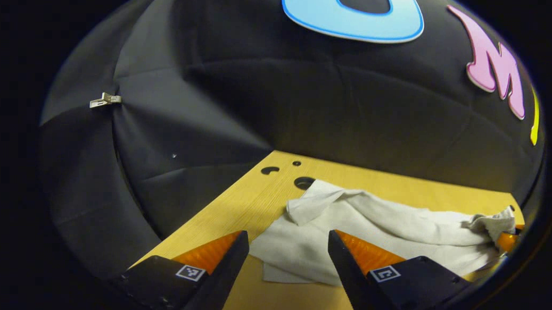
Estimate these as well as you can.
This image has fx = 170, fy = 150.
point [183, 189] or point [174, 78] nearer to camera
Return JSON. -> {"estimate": "point [174, 78]"}
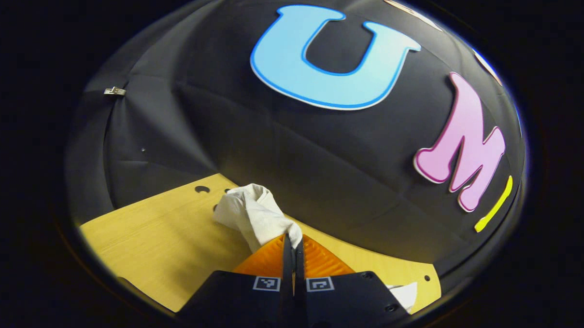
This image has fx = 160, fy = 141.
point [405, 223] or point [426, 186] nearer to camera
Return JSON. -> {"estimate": "point [426, 186]"}
